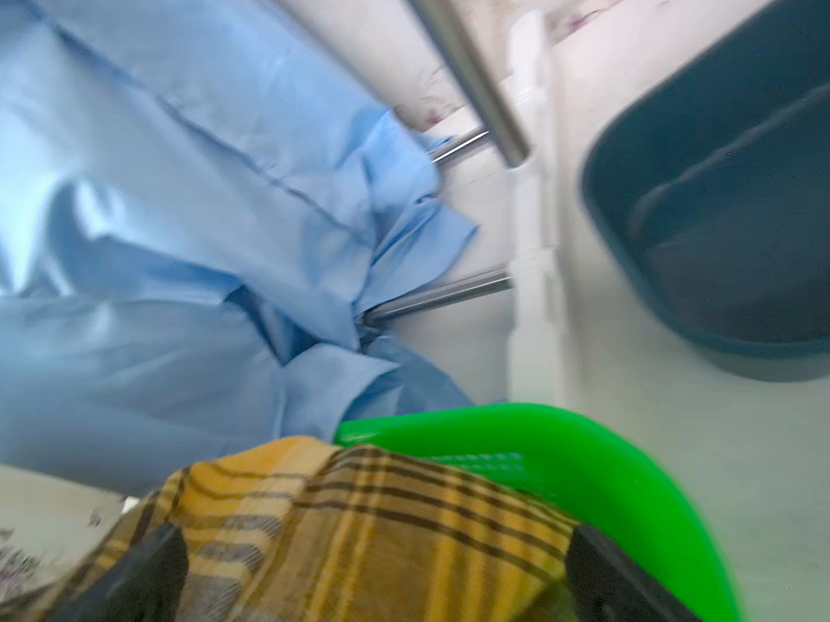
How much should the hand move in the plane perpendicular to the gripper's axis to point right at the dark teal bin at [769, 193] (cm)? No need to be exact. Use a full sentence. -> To center the dark teal bin at [769, 193] on the tool axis, the gripper moves 22 cm right and 5 cm up.
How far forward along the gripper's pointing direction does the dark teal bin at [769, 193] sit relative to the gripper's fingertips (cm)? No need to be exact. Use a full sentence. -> The dark teal bin at [769, 193] lies ahead of the gripper tips, along the gripper axis, by 17 cm.
